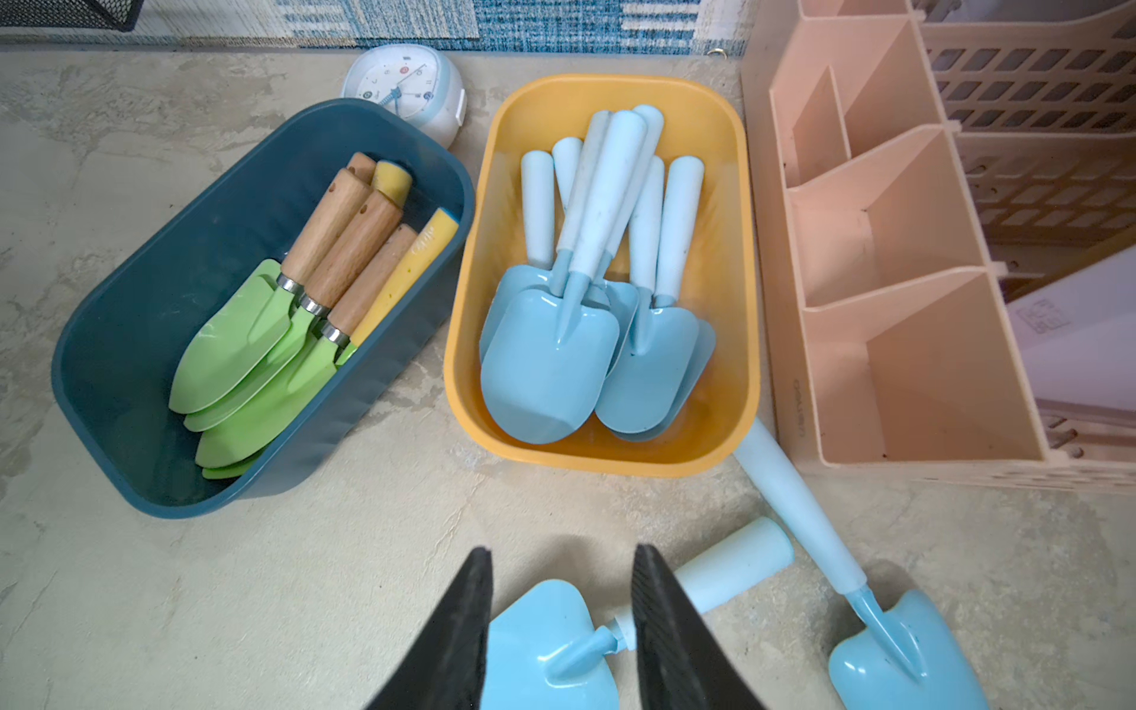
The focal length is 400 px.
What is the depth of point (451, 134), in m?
0.334
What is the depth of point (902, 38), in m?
0.244
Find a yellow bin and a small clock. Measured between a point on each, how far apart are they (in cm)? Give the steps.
Yellow bin: pixel (550, 109), depth ≈ 29.1 cm
Small clock: pixel (404, 77), depth ≈ 33.6 cm
Offset in the image plane ≈ 13.4 cm
Depth offset = 33.6 − 29.1 = 4.5 cm
Total distance = √(offset in the image plane² + depth offset²) = √(13.4² + 4.5²) = 14.1 cm
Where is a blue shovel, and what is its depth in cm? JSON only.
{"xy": [901, 667], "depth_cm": 20.3}
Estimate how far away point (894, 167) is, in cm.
23.8
